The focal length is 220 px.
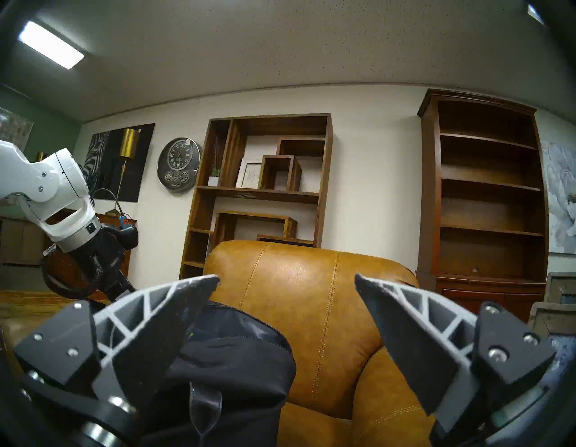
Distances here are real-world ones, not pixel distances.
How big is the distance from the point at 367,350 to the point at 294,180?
1.356 meters

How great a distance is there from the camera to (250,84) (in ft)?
7.088

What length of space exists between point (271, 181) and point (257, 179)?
0.164m

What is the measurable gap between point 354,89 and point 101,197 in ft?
11.088

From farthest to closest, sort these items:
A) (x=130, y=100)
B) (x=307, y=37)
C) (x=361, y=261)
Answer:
(x=130, y=100) → (x=307, y=37) → (x=361, y=261)

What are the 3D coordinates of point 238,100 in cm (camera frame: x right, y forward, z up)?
(-50.3, 227.0, 127.1)

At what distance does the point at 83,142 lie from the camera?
310.3 cm

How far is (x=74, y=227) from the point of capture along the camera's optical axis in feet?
0.865

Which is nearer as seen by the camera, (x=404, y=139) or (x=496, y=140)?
(x=496, y=140)

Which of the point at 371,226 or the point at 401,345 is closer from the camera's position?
the point at 401,345

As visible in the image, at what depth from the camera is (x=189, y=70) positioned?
79.13 inches

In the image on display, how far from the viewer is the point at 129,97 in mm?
2515

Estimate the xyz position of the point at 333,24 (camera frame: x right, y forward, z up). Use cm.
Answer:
(34.9, 137.4, 139.4)

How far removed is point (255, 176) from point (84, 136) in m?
3.522

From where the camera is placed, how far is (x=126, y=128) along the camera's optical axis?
275.8cm

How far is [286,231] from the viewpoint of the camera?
5.333 feet

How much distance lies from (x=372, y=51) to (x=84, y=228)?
2.090m

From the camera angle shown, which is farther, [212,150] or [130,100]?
[130,100]

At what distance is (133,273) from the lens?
2.301 m

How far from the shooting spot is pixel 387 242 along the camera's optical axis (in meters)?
1.648

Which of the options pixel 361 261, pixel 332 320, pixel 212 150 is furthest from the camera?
pixel 212 150

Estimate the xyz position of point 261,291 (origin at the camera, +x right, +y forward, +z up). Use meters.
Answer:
(-0.080, 0.731, -0.247)
